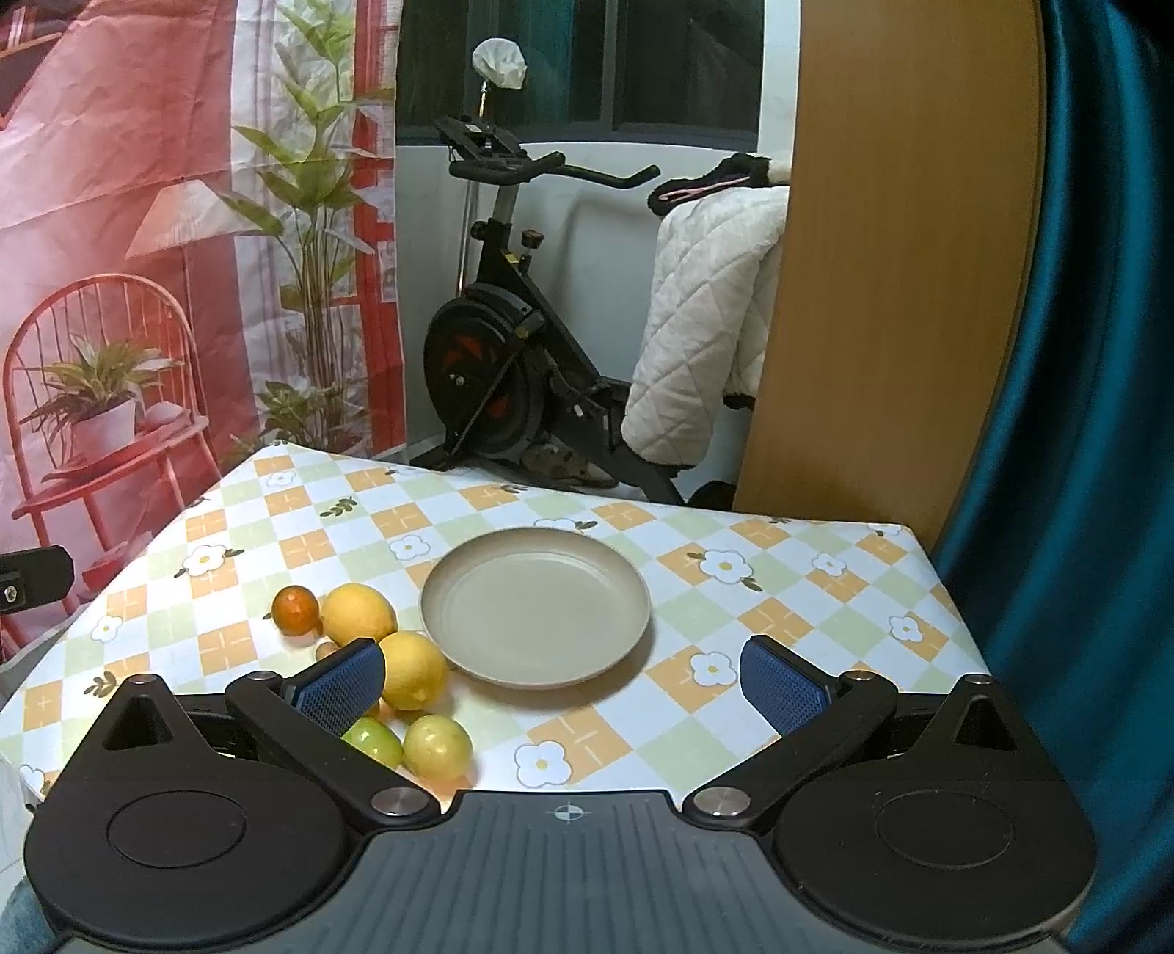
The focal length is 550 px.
Width of the plate located at column 527, row 607 greater than 48 centimeters? (Y/N)
N.

Let me check the distance from the exercise bike located at column 507, row 376 to the lemon located at column 356, row 610. Answer in cm.
108.6

From where the camera stands, is the white quilted cover located at column 719, row 246 or the plate located at column 527, row 607 closer?
plate

